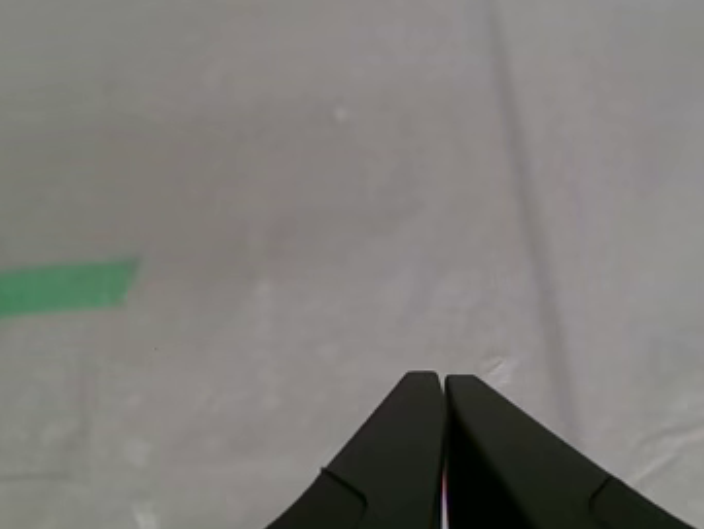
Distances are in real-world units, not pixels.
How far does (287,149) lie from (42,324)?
0.121 meters

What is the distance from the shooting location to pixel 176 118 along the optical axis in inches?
13.33

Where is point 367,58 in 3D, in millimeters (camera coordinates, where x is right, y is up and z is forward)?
(7, 89, 342)

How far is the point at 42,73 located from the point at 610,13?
0.248 m

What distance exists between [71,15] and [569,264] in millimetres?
241

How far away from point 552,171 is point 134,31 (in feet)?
0.625

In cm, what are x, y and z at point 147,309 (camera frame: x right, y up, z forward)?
(-8.1, -1.8, 31.7)

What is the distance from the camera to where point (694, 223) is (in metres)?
0.317

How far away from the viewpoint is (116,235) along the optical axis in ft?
1.069

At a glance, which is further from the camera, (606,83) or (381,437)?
(606,83)

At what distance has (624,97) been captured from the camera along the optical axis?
33.2 cm

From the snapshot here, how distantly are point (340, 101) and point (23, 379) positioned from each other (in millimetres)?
170

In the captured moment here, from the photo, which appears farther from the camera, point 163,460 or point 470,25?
point 470,25

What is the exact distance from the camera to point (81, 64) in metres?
0.347

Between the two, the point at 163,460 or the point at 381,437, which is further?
the point at 163,460

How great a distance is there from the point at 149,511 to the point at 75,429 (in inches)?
1.69

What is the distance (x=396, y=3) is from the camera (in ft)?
1.142

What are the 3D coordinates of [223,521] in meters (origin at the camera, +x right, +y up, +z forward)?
(-0.048, -0.096, 0.296)

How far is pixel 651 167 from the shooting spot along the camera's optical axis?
1.062 ft

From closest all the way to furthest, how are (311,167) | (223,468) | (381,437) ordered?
(381,437), (223,468), (311,167)

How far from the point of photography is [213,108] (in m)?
0.339

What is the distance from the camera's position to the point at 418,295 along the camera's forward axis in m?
0.314

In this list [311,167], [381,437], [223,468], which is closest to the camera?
[381,437]
